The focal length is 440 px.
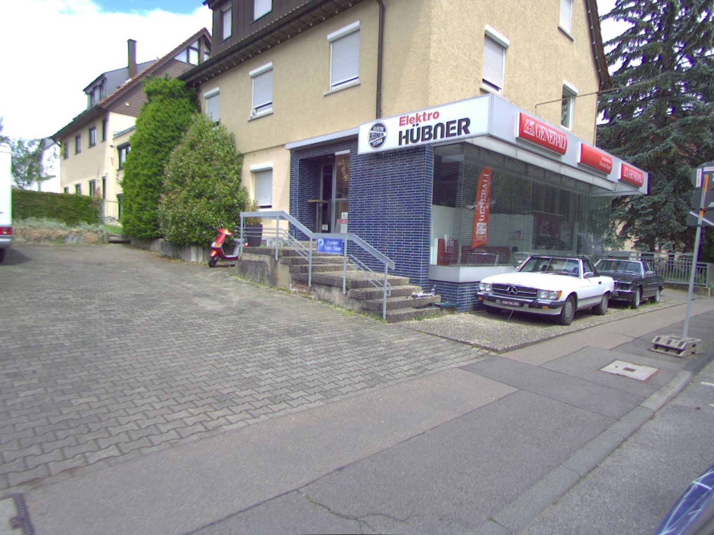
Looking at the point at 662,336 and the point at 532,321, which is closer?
the point at 662,336

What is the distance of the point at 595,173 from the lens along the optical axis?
14.0 meters

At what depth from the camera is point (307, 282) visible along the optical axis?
9.59 metres

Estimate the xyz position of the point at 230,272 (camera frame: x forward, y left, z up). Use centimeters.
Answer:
(1171, 336, -13)

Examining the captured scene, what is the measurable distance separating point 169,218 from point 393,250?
766cm

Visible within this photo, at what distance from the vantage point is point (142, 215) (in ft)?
50.4

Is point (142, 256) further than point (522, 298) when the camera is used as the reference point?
Yes

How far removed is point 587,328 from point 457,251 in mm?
3060

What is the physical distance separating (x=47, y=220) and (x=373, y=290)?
13503 millimetres

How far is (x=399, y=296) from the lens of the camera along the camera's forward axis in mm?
8622

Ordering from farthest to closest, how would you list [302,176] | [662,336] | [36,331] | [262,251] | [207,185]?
[207,185] → [302,176] → [262,251] → [662,336] → [36,331]

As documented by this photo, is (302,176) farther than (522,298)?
Yes

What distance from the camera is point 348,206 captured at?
11238 mm

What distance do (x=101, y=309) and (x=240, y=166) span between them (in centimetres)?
855

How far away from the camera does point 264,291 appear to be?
9.65 meters

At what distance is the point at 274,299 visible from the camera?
879 cm

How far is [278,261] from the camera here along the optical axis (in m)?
10.3

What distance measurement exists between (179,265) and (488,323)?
859cm

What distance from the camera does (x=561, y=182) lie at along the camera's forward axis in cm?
1466

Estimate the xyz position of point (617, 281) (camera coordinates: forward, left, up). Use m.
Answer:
(11.95, -6.97, -0.36)

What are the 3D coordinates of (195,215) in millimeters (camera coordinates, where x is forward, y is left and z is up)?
(13318, 4874, 1525)

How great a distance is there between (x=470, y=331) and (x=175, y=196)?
1058 cm

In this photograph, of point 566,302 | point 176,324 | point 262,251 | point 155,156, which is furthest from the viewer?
point 155,156
